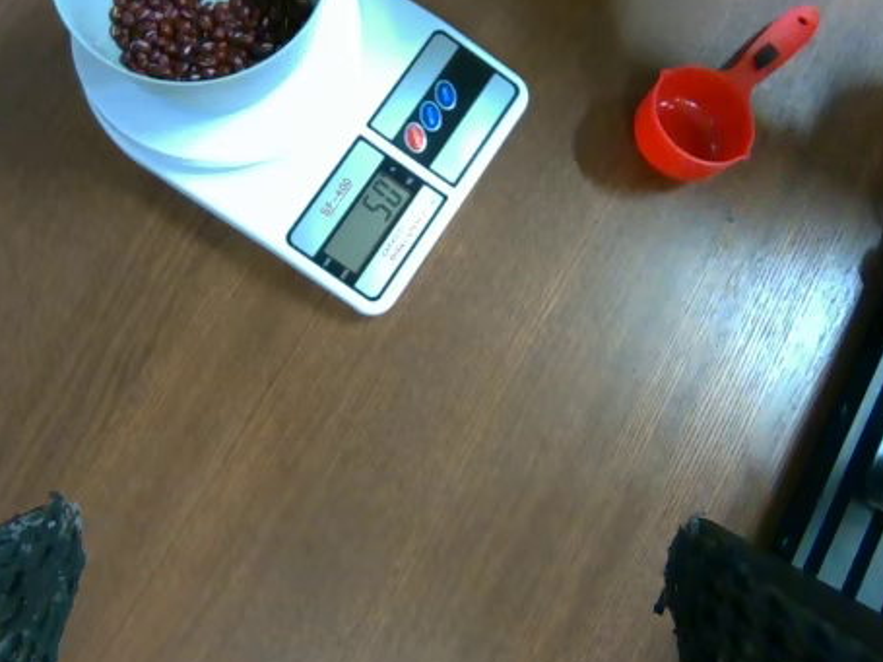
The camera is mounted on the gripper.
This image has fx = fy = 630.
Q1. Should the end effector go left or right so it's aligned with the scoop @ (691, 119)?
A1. right

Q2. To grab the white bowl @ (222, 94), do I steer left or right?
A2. left

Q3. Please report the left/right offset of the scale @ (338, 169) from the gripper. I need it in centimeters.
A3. left 2.4 centimeters

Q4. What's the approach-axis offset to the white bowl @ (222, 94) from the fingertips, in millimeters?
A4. 215 millimeters

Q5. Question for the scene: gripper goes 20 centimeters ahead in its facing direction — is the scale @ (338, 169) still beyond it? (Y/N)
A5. Y

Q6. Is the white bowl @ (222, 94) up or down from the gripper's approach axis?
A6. up

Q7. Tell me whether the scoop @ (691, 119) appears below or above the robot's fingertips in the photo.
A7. above

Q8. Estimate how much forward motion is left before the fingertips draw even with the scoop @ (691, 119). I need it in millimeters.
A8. 285 millimeters

